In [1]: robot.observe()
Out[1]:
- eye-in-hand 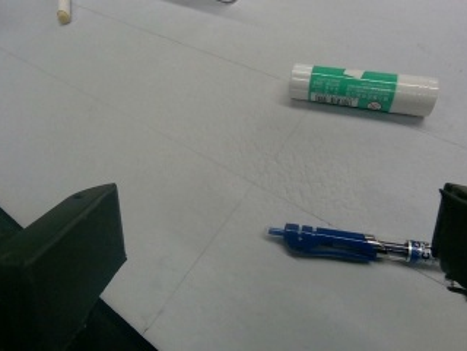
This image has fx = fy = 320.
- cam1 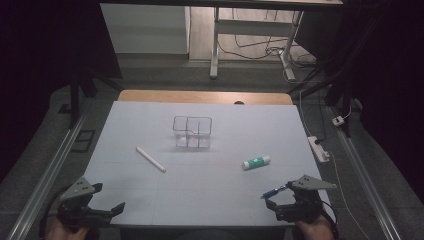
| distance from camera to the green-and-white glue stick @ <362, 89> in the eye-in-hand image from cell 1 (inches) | 8 |
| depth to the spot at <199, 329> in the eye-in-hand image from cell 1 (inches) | 7 |
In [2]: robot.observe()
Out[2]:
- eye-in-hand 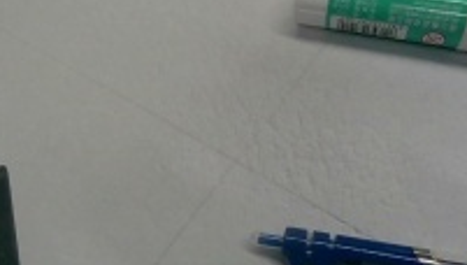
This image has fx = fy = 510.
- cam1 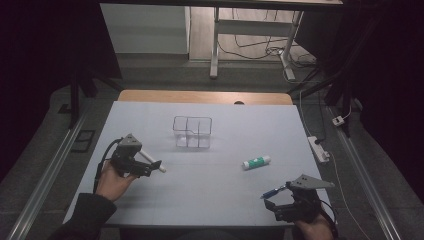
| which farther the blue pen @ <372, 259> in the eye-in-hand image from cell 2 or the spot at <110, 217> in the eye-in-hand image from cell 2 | spot at <110, 217> in the eye-in-hand image from cell 2 |
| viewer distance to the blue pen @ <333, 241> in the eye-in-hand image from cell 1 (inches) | 7 |
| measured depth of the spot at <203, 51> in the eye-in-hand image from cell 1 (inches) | 12 |
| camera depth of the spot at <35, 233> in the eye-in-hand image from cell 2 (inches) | 8 |
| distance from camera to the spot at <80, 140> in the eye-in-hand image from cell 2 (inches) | 9 |
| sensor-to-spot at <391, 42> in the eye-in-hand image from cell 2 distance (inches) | 9 |
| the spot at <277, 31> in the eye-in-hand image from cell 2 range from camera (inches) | 10 |
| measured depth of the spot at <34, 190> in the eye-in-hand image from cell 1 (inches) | 9 |
